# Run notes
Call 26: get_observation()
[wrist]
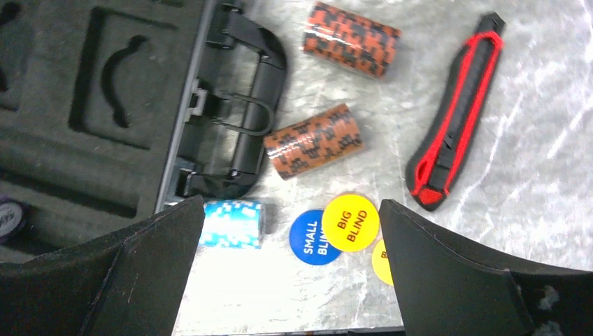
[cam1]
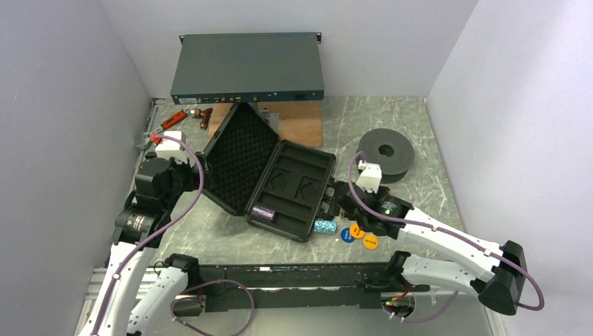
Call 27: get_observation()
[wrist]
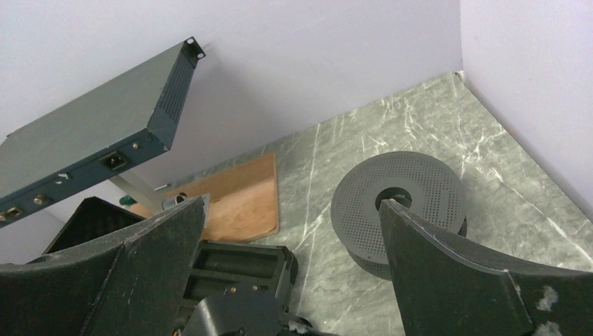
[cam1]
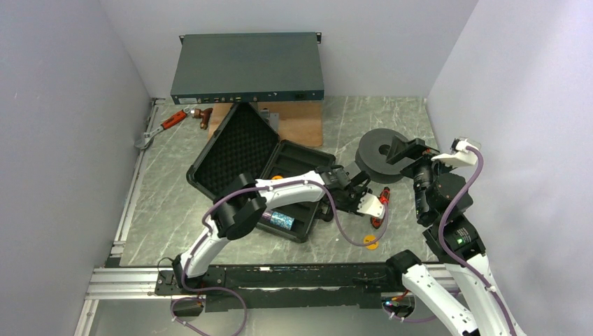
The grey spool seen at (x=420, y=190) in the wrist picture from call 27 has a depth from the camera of 45.7 cm.
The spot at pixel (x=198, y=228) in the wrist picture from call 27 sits 14.4 cm from the camera.
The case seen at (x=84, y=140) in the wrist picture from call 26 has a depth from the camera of 22.1 cm.
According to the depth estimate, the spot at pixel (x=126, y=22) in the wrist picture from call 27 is 54.5 cm from the camera.
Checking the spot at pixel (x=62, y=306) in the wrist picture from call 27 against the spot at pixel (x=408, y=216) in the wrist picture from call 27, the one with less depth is the spot at pixel (x=62, y=306) in the wrist picture from call 27.
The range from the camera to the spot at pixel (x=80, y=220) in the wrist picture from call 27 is 52.3 cm.
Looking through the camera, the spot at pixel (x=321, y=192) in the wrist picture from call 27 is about 61.3 cm away.
